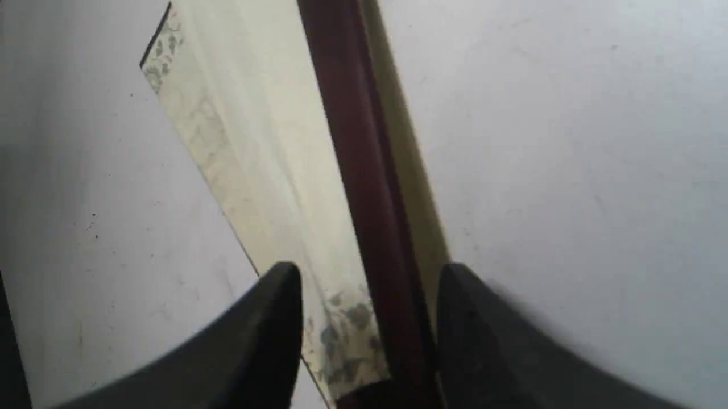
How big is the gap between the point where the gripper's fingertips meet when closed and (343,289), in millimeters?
40

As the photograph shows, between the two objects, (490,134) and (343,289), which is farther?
(343,289)

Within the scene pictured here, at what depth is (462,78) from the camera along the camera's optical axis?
0.444 ft

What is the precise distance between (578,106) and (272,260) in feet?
0.402

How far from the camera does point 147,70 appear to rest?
28.4 centimetres

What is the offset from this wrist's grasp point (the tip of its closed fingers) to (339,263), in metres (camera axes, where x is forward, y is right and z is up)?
(0.040, -0.009, 0.002)

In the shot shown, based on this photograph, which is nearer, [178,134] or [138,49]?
[178,134]

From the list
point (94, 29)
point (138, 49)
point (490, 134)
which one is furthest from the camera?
point (94, 29)

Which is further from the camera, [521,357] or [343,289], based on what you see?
[343,289]

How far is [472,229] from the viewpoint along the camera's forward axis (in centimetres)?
13.3

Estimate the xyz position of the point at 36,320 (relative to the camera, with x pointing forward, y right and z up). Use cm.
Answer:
(44.0, -28.1, -12.3)

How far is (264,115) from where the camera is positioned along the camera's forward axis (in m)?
0.193

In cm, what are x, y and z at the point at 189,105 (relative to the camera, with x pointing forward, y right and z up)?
(24.5, -8.5, 3.2)

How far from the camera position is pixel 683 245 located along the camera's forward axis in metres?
0.098

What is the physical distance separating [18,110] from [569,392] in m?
0.582

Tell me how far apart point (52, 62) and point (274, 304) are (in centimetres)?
42.2

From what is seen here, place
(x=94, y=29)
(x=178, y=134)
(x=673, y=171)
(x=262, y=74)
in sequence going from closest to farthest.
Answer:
(x=673, y=171) < (x=262, y=74) < (x=178, y=134) < (x=94, y=29)

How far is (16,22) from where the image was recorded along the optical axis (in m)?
0.528

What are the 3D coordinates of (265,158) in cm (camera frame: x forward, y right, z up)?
(19.4, -3.9, 0.6)

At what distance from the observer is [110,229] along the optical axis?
318 millimetres

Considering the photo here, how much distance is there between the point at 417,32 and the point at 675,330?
9.5cm

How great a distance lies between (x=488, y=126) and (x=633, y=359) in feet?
0.195

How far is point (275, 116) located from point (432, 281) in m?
0.085

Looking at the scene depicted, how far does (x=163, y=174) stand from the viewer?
0.871ft

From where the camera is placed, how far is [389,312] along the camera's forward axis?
0.134 metres

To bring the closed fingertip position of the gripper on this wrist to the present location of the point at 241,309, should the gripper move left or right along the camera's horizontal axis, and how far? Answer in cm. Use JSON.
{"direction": "left", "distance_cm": 2.3}

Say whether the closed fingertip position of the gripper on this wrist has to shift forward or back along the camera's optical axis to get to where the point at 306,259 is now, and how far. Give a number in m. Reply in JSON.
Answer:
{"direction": "forward", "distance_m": 0.054}
